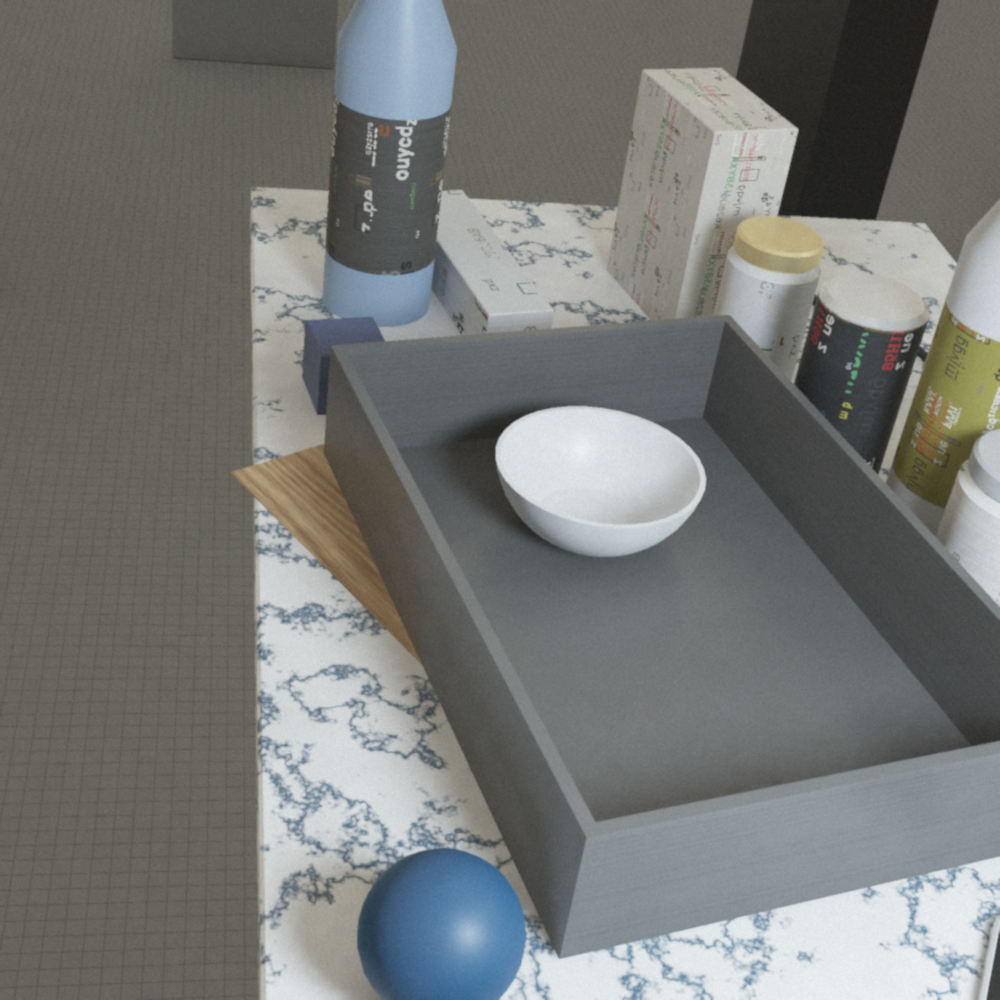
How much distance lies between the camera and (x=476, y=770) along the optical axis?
71.7 centimetres

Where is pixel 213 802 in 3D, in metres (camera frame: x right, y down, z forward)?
(-0.306, 0.323, 1.639)

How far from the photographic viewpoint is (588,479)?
914 millimetres

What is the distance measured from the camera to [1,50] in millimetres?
3272

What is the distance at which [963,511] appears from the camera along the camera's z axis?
819mm

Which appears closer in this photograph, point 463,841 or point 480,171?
point 463,841

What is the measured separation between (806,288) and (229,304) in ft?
5.466

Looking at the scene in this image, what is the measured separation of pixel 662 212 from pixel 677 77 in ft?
0.309

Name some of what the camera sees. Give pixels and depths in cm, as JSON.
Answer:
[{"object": "box", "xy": [693, 186], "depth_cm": 103.0}, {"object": "jar", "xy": [772, 284], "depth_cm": 97.3}]

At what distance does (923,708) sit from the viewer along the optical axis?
795mm

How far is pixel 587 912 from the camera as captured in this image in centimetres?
62.9

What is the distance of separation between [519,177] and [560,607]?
234.4 cm

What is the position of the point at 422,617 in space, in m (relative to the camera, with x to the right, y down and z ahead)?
(-0.039, 0.059, 0.770)

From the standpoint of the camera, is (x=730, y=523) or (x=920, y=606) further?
(x=730, y=523)

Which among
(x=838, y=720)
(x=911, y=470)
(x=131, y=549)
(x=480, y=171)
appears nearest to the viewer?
(x=838, y=720)

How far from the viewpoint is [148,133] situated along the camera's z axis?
301.7cm

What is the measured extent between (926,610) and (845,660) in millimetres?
51

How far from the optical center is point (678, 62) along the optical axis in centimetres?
373.3
